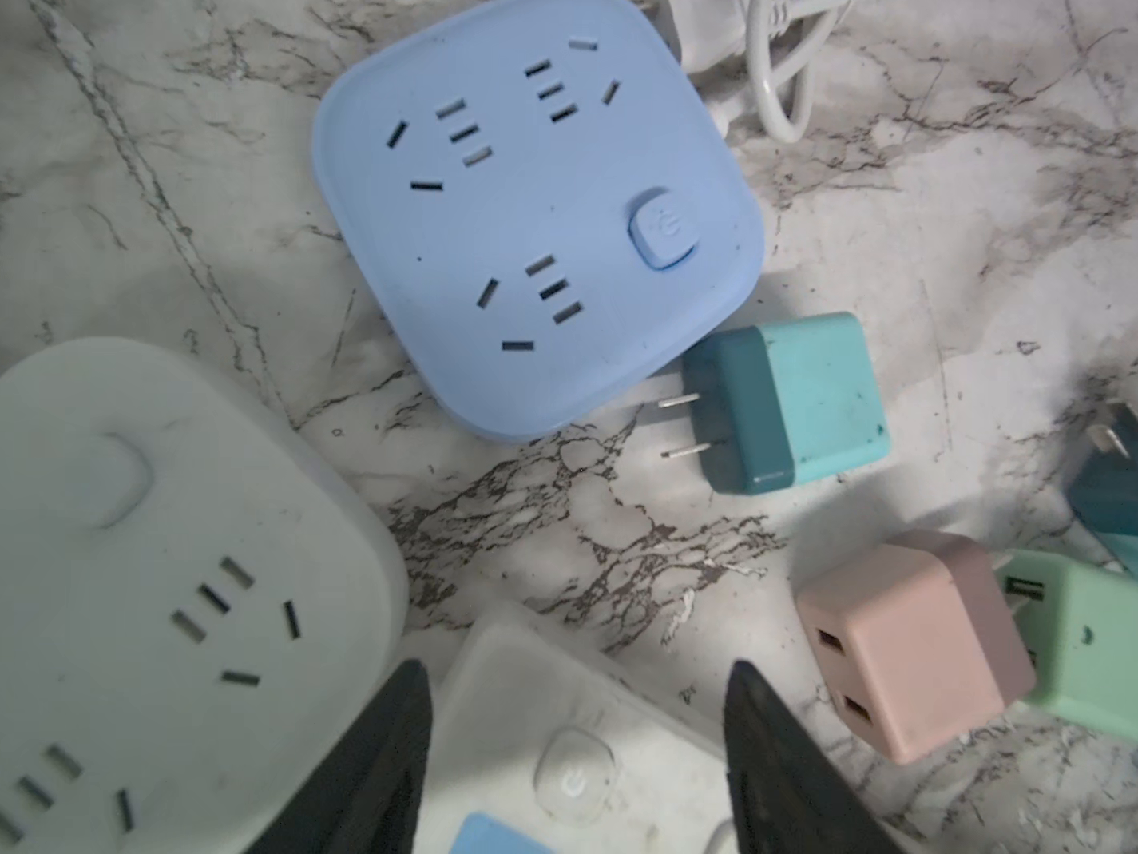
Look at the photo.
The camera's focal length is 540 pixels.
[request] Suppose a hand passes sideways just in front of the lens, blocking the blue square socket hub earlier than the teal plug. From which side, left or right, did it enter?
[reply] left
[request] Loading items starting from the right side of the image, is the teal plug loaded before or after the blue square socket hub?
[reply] before
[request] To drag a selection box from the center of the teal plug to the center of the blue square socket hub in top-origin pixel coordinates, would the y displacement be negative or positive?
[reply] negative
